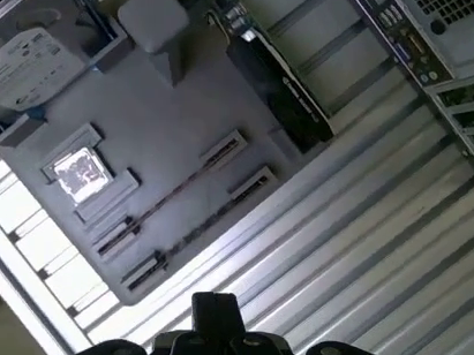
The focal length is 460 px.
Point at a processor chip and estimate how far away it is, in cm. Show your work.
Location: (83, 174)
Edge pixels: (67, 154), (95, 193)
Span in pixels = sqrt((95 - 67)^2 + (193 - 154)^2) = 48 px
Real span ≈ 3.7 cm
Distance = focal length * real span / span in pixels = 460 * 3.7 / 48 = 35.5 cm
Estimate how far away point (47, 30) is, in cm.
26.5
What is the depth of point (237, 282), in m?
0.374
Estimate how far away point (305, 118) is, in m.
0.297
